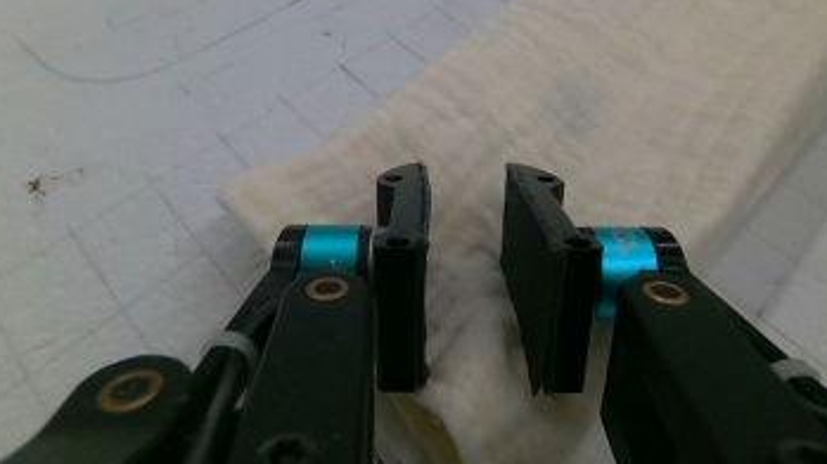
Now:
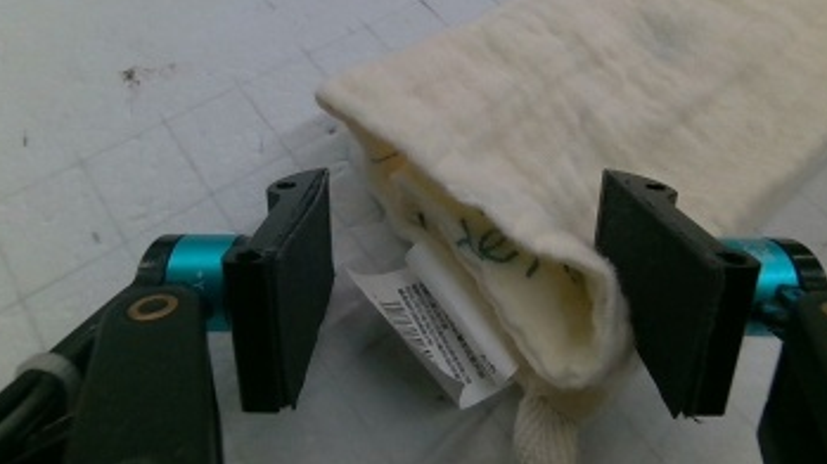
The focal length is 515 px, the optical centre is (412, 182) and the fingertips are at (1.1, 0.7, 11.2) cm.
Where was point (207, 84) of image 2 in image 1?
[118, 185]
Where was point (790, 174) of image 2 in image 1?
[717, 219]
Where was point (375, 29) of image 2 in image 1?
[295, 103]
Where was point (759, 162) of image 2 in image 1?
[686, 210]
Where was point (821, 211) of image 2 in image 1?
[770, 246]
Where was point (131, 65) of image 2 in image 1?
[37, 174]
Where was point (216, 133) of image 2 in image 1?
[128, 239]
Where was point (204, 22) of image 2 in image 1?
[116, 117]
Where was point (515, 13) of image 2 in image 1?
[426, 93]
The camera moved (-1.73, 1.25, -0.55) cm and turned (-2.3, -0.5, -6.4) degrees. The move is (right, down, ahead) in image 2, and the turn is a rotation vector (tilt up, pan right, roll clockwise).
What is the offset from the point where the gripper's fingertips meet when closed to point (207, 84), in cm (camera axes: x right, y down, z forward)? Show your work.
Match in image 1: (118, 185)
Lens distortion: small
With the camera's turn undone = (118, 185) rotated by (2.3, 0.5, 6.4) degrees = (126, 132)
Shift in x = 126 - 207 = -81 px
Pixels from centre = 126 - 412 = -286 px
Depth = (focal length * move right - pixels from centre * move ahead) / shift = (515 * (-1.73) - (-286) * (-0.55)) / (-81) = (-890.95 - 157.3) / (-81) = -1048.25 / (-81) = 12.9 cm
Right of the camera = (x - centre x) * depth / focal length = (207 - 412) * 12.9 / 515 = -5.1 cm
Down from the camera = (y - centre y) * depth / focal length = (84 - 182) * 12.9 / 515 = -2.5 cm
From the fingertips = (right, down, depth) - fingertips = (-5.1, -2.5, 12.9) - (1.1, 0.7, 11.2) = (-6.2, -3.2, 1.7) cm
Between the fingers? no
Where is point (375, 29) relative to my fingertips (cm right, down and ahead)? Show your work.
Match in image 1: (295, 103)
Lens distortion: small
With the camera's turn undone = (295, 103) rotated by (2.3, 0.5, 6.4) degrees = (310, 69)
Shift in x = 310 - 375 = -65 px
Pixels from centre = 310 - 412 = -102 px
Depth = (focal length * move right - pixels from centre * move ahead) / shift = (515 * (-1.73) - (-102) * (-0.55)) / (-65) = (-890.95 - 56.1) / (-65) = -947.05 / (-65) = 14.6 cm
Right of the camera = (x - centre x) * depth / focal length = (375 - 412) * 14.6 / 515 = -1.0 cm
Down from the camera = (y - centre y) * depth / focal length = (29 - 182) * 14.6 / 515 = -4.3 cm
From the fingertips = (right, down, depth) - fingertips = (-1.0, -4.3, 14.6) - (1.1, 0.7, 11.2) = (-2.1, -5.0, 3.4) cm
Between the fingers? no
